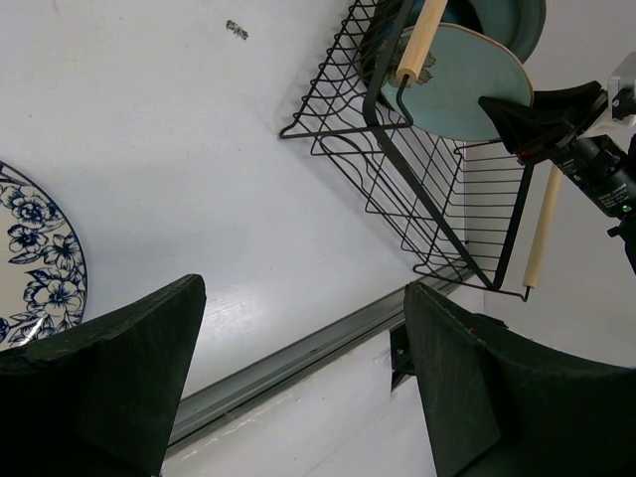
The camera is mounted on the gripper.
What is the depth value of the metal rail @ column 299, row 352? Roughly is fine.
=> 0.53 m
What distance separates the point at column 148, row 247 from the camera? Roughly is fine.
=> 0.38 m
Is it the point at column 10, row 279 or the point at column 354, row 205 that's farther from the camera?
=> the point at column 354, row 205
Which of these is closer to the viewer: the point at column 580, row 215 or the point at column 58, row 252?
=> the point at column 58, row 252
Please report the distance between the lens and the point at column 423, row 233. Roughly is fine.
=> 0.68 m
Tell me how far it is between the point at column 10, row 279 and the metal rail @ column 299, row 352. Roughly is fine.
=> 0.34 m
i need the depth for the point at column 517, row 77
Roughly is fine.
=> 0.43 m
